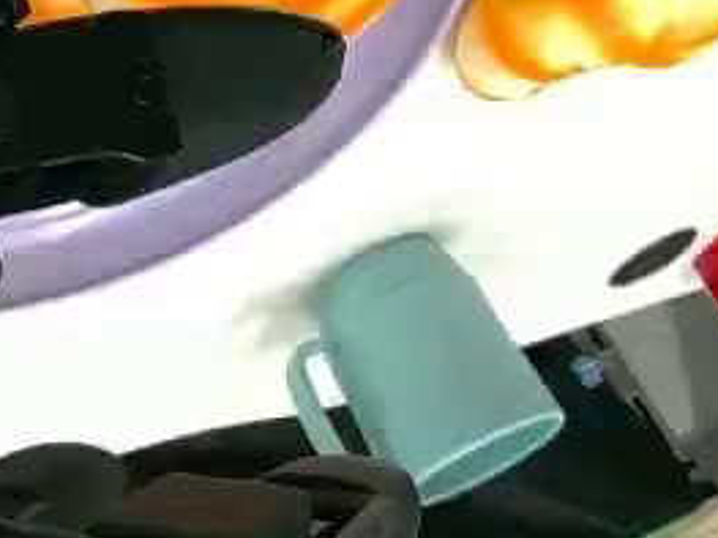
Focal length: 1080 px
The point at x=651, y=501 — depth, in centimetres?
I'd say 102.4 cm.

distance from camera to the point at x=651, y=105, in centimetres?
Its depth is about 46.8 cm.

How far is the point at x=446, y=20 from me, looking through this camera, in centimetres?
28.4 cm, roughly.

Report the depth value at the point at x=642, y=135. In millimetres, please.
The point at x=642, y=135 sits about 492 mm away.

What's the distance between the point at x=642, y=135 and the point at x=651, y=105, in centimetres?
I get 2.6 cm.

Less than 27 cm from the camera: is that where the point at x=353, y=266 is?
no

